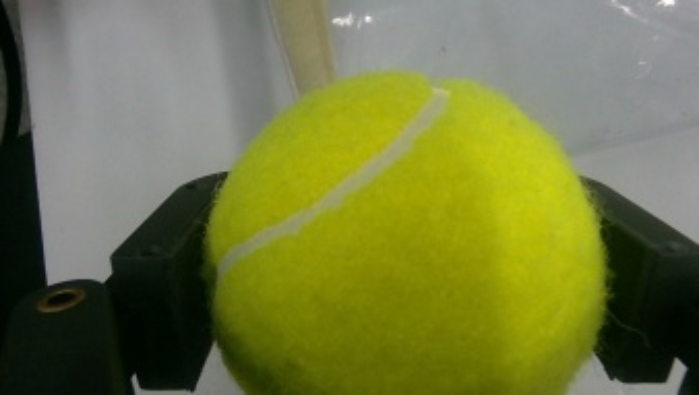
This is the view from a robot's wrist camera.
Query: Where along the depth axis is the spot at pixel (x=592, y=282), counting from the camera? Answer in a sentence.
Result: The z-distance from the camera to the spot at pixel (x=592, y=282) is 70 mm.
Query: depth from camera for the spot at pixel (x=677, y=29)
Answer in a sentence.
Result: Relative to the camera, the spot at pixel (x=677, y=29) sits at a depth of 224 mm.
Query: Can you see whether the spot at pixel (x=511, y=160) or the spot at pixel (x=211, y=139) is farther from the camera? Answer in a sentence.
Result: Comparing how far the spot at pixel (x=511, y=160) and the spot at pixel (x=211, y=139) are from the camera, the farther is the spot at pixel (x=211, y=139).
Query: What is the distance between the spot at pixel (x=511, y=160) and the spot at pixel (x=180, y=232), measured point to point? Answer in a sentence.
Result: The distance separating the spot at pixel (x=511, y=160) and the spot at pixel (x=180, y=232) is roughly 57 mm.
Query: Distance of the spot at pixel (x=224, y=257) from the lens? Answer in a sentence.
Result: The picture puts the spot at pixel (x=224, y=257) at a depth of 73 mm.
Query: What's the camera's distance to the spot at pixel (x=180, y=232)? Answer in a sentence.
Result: Seen from the camera, the spot at pixel (x=180, y=232) lies at a depth of 79 mm.
